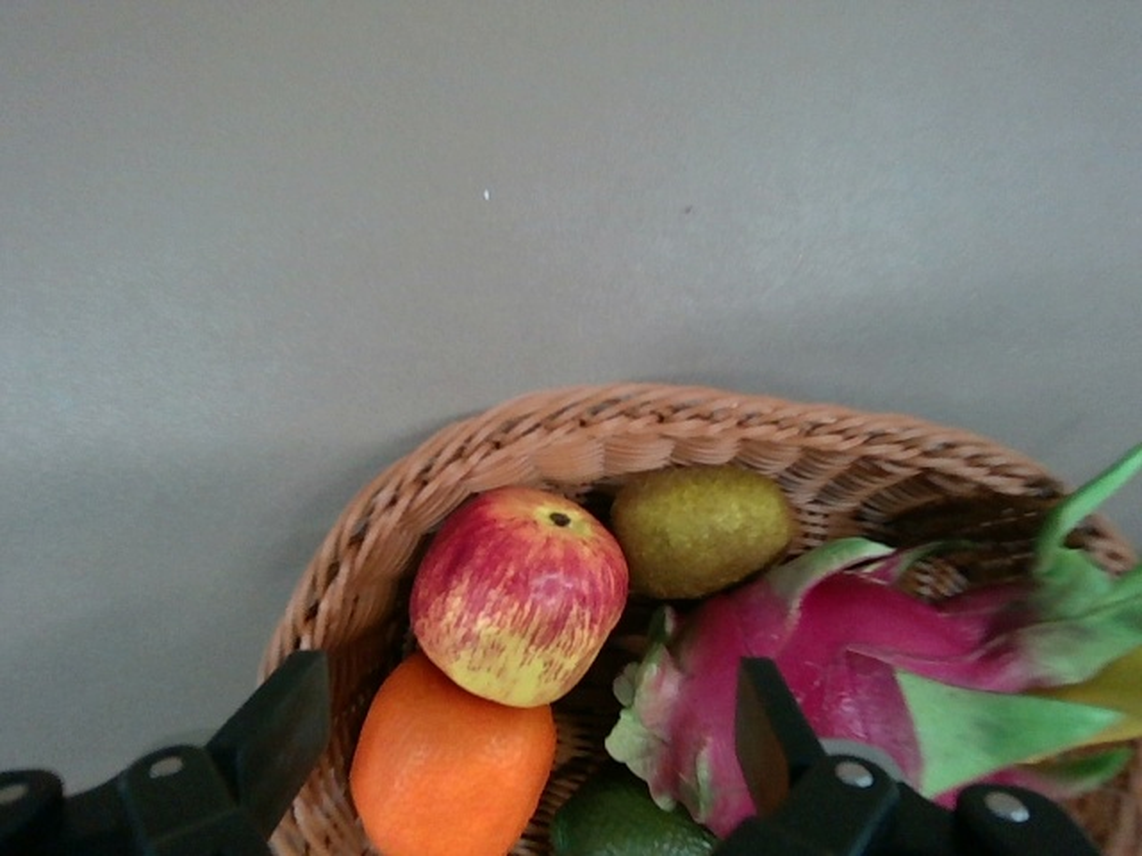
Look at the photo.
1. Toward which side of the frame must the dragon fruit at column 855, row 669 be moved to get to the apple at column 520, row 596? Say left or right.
left
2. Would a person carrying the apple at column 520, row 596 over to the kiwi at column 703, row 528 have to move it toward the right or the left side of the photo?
right
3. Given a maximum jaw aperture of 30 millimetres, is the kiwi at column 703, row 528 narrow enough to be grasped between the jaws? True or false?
false
